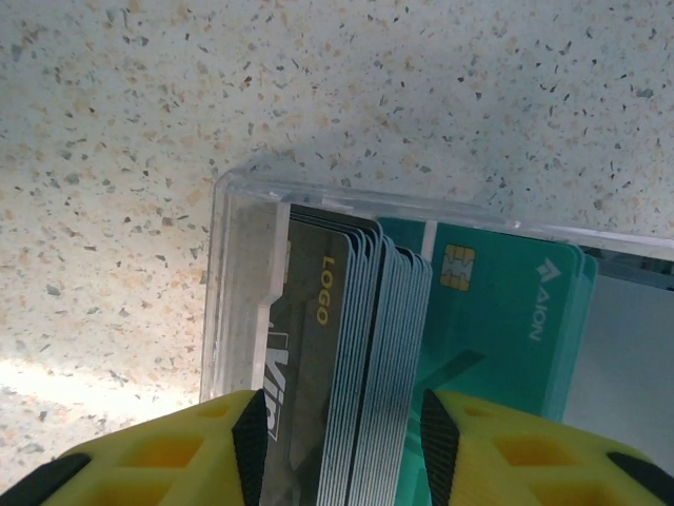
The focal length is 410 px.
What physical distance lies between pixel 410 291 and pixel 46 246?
110 mm

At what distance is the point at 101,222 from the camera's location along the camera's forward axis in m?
0.13

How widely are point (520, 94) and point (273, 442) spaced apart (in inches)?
5.42

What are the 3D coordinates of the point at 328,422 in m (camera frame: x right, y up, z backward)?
(-0.002, -0.032, -0.081)

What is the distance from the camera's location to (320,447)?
0.08 m

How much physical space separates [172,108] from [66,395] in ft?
0.32

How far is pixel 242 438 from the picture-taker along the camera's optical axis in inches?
2.98

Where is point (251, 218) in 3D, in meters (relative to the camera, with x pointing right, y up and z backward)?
(-0.028, 0.012, -0.134)

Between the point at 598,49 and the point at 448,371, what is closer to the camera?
the point at 448,371

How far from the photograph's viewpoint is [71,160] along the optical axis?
12.1 cm

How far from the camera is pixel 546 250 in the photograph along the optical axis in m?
0.09

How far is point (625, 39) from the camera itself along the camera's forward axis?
14.9 centimetres

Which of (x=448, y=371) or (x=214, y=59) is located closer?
(x=448, y=371)

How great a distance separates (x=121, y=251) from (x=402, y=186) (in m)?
0.09

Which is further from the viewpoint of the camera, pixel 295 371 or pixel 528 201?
pixel 528 201

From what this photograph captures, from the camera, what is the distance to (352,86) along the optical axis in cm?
13.3

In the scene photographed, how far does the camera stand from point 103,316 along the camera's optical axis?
0.13 metres
